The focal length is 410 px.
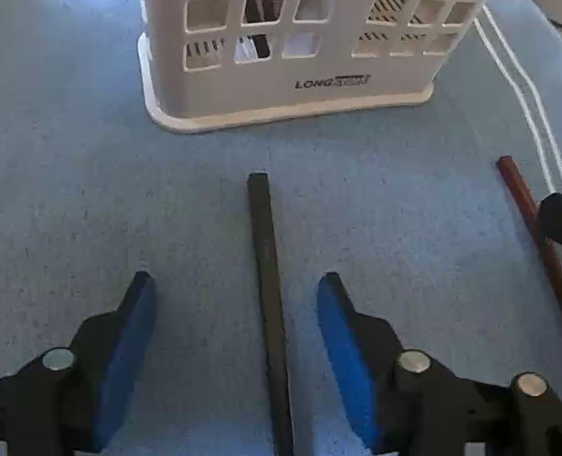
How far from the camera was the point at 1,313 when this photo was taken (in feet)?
0.34

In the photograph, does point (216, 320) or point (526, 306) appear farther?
point (526, 306)

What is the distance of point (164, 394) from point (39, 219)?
2.76 inches

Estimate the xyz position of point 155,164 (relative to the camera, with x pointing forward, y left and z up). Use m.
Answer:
(0.143, 0.045, 0.023)

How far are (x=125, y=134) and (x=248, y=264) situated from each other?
68 millimetres

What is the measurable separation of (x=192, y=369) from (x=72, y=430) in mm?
57

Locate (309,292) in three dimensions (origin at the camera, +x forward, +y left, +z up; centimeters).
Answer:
(13.6, -1.0, -2.1)

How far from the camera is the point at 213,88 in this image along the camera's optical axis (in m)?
0.14

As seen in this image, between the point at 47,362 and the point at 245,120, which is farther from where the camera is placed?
the point at 245,120

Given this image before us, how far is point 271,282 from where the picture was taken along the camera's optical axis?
0.13 meters

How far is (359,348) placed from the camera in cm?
9.0

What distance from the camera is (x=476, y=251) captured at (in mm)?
154

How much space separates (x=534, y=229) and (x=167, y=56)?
0.17 metres

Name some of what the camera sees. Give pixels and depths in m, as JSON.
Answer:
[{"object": "black chopstick", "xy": [269, 319], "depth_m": 0.127}]

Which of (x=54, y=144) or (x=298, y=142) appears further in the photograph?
(x=298, y=142)

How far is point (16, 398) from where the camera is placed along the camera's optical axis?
0.06 metres

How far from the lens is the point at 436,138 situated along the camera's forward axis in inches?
6.89

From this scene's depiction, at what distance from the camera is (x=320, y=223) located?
147 millimetres
